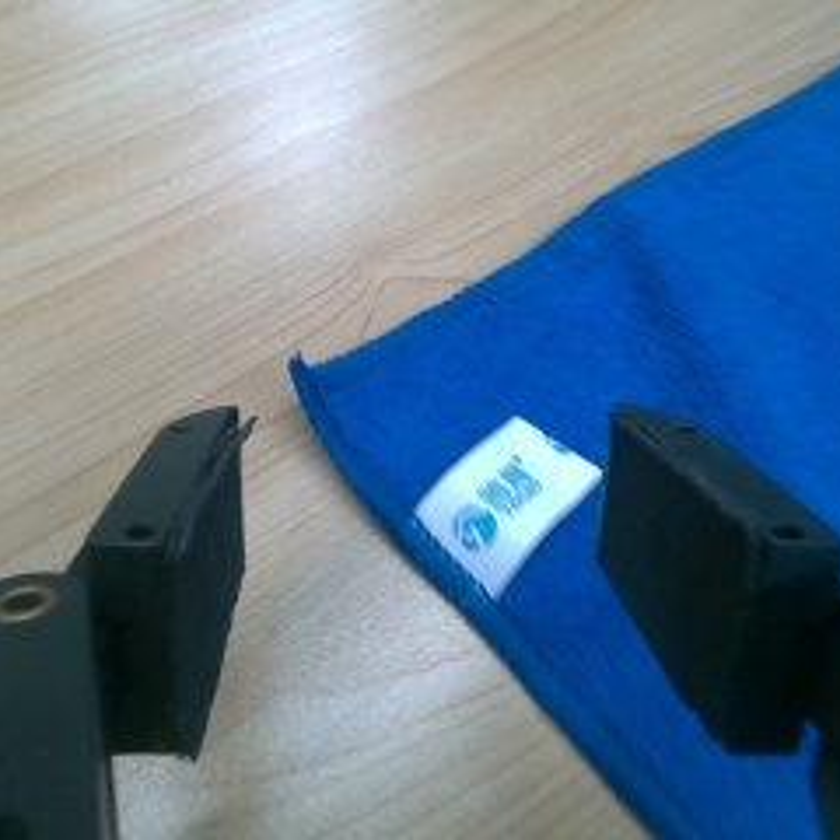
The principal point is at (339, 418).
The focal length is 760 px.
Camera-frame coordinates of the small white tag (x right, y down, z forward), in cm? (3.4, 1.3, 14.7)
